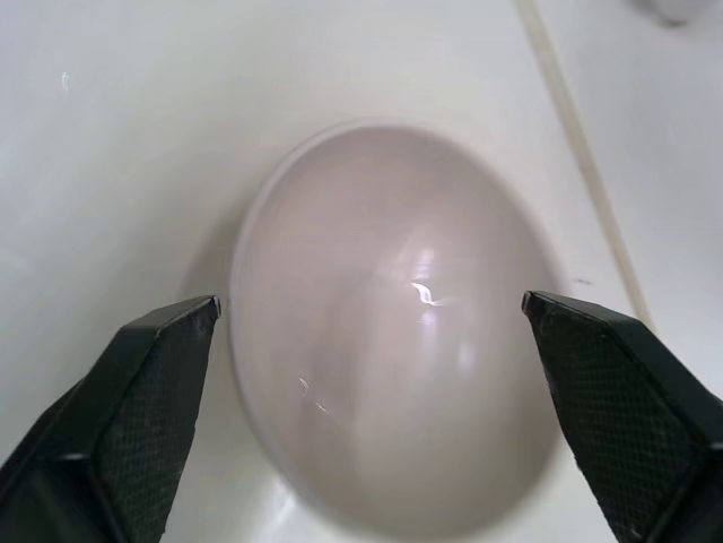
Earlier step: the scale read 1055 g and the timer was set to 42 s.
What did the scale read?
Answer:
The scale read 1055 g.
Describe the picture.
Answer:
A smooth, shiny, pale pinkish-grey rounded object, possibly a bowl, sits on a glossy white surface with a thin beige line, with two black gripper fingers at the sides.
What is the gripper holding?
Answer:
The gripper doesn't appear to be holding anything.
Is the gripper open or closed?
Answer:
It is open.
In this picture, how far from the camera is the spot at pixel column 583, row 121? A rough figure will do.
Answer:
Approx. 24 cm.
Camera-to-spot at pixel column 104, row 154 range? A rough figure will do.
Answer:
Approx. 15 cm.
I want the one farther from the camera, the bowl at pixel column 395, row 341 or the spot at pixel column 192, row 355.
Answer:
The bowl at pixel column 395, row 341.
